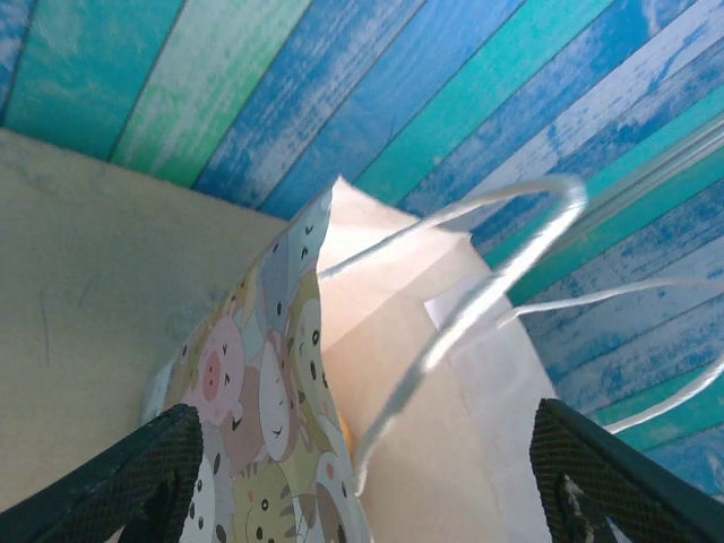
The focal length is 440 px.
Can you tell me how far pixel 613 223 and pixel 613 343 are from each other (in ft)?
0.73

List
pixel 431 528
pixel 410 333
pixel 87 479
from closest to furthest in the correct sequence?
pixel 87 479
pixel 431 528
pixel 410 333

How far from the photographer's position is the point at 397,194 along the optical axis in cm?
67.0

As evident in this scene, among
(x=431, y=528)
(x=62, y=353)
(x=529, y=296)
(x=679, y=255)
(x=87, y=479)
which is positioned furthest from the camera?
(x=529, y=296)

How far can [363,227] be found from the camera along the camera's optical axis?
0.24 m

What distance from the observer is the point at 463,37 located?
0.49 m

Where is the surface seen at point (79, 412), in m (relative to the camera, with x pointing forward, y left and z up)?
(0.323, 0.210, -0.104)

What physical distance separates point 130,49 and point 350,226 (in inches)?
12.78

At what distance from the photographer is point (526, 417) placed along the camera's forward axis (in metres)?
0.24

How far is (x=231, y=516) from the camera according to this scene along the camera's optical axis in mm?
191

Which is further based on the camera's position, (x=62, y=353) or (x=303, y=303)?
(x=62, y=353)

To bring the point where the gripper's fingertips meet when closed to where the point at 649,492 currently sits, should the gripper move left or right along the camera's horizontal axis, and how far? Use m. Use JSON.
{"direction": "right", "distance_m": 0.037}

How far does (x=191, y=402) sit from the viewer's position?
25.2 centimetres

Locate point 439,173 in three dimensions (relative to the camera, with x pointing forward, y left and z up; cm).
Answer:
(66.0, -11.3, 14.7)

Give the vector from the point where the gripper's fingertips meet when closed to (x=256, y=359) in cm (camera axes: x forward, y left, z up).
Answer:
(11.3, 5.1, -0.8)

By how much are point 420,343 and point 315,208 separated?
13.6 cm

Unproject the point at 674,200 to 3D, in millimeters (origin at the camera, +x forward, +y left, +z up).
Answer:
(750, -534, 122)

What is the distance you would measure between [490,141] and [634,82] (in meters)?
0.21

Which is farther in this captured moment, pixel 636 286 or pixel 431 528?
pixel 636 286

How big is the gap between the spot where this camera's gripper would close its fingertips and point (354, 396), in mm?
248

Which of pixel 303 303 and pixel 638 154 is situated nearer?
pixel 303 303

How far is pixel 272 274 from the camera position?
0.21m

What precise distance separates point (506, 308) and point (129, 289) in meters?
0.33

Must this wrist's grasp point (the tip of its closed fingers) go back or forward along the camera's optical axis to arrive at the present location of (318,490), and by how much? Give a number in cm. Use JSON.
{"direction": "forward", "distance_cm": 5.5}

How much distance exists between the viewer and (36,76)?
1.311 feet

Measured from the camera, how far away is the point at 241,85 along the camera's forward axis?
1.522 feet
